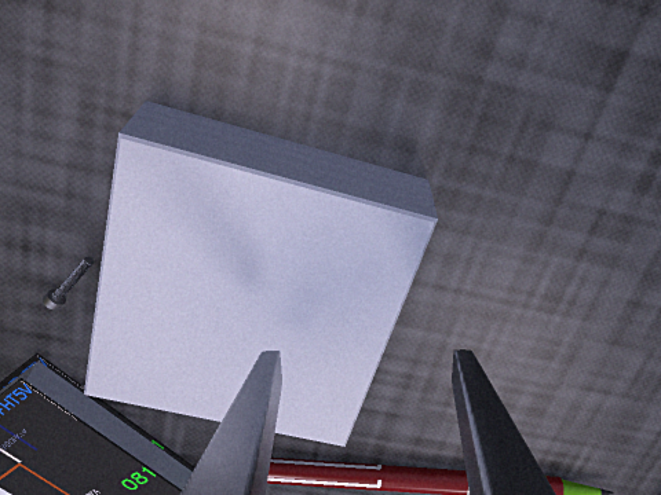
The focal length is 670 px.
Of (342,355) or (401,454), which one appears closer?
(342,355)

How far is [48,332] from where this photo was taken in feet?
0.696

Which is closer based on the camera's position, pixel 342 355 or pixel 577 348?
pixel 342 355

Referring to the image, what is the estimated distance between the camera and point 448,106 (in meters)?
0.172

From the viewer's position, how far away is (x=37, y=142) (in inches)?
7.11

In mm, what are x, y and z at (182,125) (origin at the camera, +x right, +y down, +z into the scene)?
(-36, -30, 166)

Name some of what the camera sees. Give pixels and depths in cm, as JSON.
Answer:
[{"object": "bolt", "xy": [59, 294], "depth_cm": 20.0}, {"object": "box", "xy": [249, 271], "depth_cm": 17.0}, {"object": "pen", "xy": [391, 477], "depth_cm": 23.2}]

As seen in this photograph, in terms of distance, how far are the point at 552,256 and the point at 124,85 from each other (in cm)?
12.8

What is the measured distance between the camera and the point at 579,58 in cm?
16.5

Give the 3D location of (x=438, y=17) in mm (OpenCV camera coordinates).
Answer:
(26, -56, 161)

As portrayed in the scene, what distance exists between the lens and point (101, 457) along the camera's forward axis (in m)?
0.221

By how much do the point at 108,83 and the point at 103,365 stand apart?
0.075 meters

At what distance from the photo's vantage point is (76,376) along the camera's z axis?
221 mm

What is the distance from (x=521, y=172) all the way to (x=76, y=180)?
122mm

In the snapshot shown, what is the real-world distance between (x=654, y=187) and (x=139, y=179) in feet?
0.451

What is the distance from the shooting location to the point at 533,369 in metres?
0.216

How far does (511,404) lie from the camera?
22.4cm
